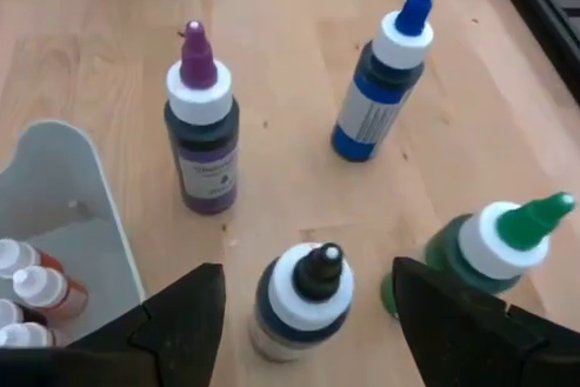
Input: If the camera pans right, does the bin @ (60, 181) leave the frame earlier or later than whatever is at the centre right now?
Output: earlier
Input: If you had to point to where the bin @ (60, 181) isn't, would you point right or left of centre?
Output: right
